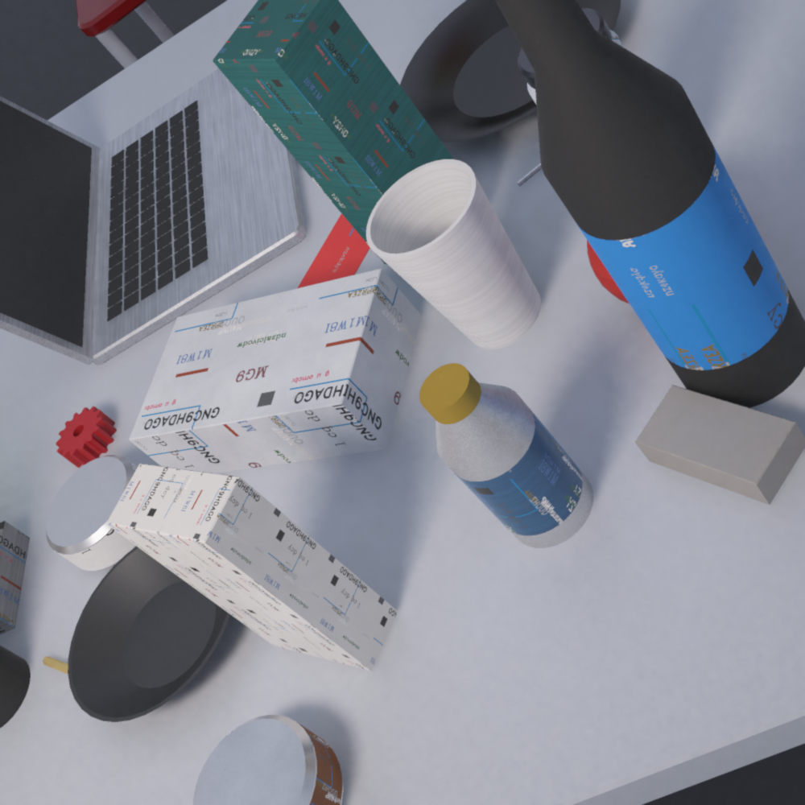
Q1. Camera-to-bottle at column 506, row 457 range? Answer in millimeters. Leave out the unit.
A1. 656

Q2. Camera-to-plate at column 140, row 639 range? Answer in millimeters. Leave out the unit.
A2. 851

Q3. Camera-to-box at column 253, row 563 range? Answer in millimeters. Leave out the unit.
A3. 655

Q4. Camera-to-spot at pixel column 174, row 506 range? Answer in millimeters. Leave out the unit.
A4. 659

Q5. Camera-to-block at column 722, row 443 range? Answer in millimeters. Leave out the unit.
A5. 664

